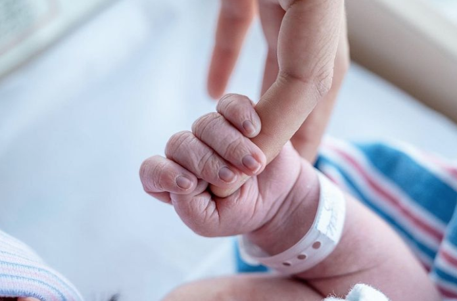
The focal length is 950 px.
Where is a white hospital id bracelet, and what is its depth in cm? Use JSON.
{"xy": [310, 241], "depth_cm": 30.2}
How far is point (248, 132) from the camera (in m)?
0.263
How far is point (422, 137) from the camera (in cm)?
41.6
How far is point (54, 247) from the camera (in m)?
0.387
